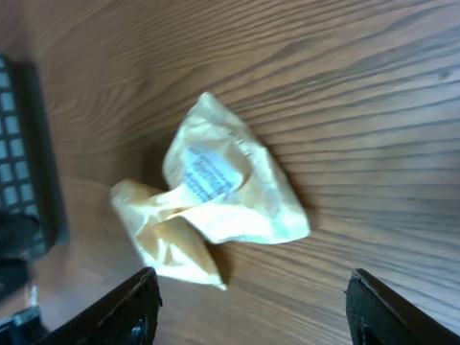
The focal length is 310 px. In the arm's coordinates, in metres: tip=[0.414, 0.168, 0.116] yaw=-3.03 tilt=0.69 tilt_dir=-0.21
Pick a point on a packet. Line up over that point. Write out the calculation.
Packet: pixel (229, 197)
Where the gripper would land: (377, 193)
Gap right in the picture ≈ -0.086 m
Gap up in the picture ≈ -0.011 m
Picture right, in the arm's axes = (cos(yaw), sin(yaw)) = (cos(-3.03), sin(-3.03)) = (-0.994, -0.111)
Picture up, in the arm's axes = (-sin(yaw), cos(yaw)) = (0.111, -0.994)
Move = gap right · picture right + gap up · picture up = -0.086 · (-0.994, -0.111) + (-0.011) · (0.111, -0.994) = (0.084, 0.020) m
New position = tip + move = (0.414, 0.168) + (0.084, 0.020) = (0.498, 0.188) m
Distance to move = √(0.084² + 0.020²) = 0.086 m
Lined up to begin with (within 0.02 m)? 0.086 ≥ 0.02, so no
